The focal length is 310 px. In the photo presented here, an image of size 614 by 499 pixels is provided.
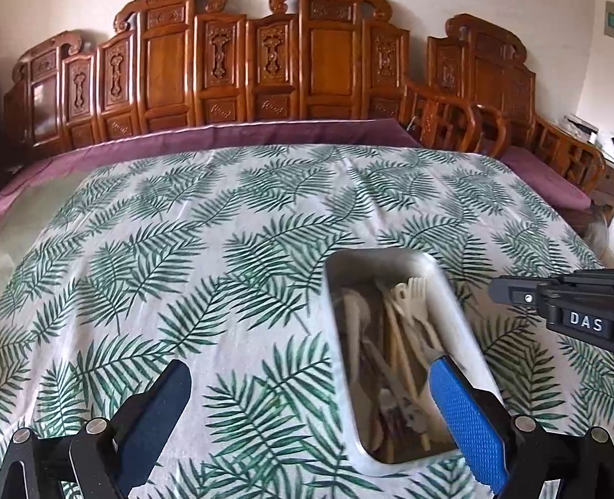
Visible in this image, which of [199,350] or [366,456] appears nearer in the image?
[366,456]

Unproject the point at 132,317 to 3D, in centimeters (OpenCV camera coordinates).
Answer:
(-19.5, 7.2, 29.6)

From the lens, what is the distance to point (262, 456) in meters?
0.199

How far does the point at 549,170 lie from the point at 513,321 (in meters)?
1.261

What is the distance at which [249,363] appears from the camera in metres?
0.265

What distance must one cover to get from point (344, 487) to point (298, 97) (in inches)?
51.12

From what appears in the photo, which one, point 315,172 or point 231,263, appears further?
point 315,172

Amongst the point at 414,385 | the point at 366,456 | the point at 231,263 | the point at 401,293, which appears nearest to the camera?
the point at 366,456

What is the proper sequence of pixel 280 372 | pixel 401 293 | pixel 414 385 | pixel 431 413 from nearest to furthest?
pixel 431 413
pixel 414 385
pixel 280 372
pixel 401 293

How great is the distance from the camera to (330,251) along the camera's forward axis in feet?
1.276

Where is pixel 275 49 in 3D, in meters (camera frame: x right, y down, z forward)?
(-0.133, -0.845, 1.082)

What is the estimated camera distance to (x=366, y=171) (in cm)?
58.2

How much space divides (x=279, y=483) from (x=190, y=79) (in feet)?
4.479

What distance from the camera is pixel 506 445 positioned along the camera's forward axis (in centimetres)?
5.7

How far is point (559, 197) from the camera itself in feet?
2.878

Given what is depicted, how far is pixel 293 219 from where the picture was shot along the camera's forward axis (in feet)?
1.451

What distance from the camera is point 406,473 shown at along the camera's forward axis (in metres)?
0.187

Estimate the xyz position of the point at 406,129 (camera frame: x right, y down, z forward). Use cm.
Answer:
(40.4, -49.8, 114.4)

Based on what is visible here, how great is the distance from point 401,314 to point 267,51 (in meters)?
1.221

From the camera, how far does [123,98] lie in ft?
3.511

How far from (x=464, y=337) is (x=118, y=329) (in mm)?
350

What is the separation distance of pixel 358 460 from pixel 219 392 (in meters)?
0.133

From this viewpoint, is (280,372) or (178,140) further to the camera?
(178,140)
